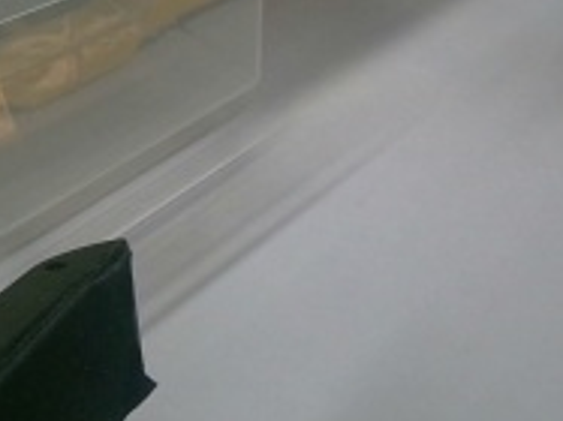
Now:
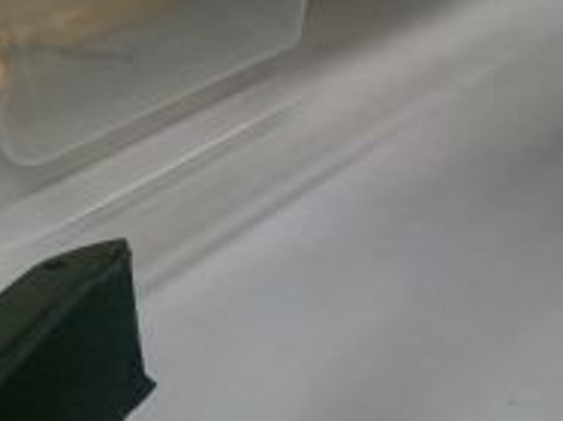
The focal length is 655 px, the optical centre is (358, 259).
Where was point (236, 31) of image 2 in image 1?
[193, 80]
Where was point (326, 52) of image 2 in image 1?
[295, 84]
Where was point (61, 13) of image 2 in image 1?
[6, 88]
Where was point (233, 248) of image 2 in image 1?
[204, 297]
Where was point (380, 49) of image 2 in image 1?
[350, 76]
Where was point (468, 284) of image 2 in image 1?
[443, 313]
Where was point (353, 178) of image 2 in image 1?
[324, 214]
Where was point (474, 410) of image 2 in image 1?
out of view
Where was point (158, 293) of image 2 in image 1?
hidden
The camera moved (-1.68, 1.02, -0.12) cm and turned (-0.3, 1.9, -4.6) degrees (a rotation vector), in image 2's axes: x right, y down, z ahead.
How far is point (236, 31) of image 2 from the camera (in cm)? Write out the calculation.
In image 1: (193, 80)
Lens distortion: small
With the camera's turn undone = (193, 80) rotated by (0.3, -1.9, 4.6) degrees = (185, 61)
Shift in x = 185 - 236 = -51 px
Pixels from centre = 185 - 358 = -173 px
Depth = (focal length × move right - pixels from centre × move ahead) / shift = (655 × (-1.68) - (-173) × (-0.12)) / (-51) = (-1100.4 - 20.76) / (-51) = -1121.16 / (-51) = 22.0 cm
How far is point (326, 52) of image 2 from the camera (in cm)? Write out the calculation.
In image 1: (295, 84)
Lens distortion: small
With the camera's turn undone = (295, 84) rotated by (0.3, -1.9, 4.6) degrees = (287, 74)
Shift in x = 287 - 326 = -39 px
Pixels from centre = 287 - 358 = -71 px
Depth = (focal length × move right - pixels from centre × move ahead) / shift = (655 × (-1.68) - (-71) × (-0.12)) / (-39) = (-1100.4 - 8.52) / (-39) = -1108.92 / (-39) = 28.4 cm
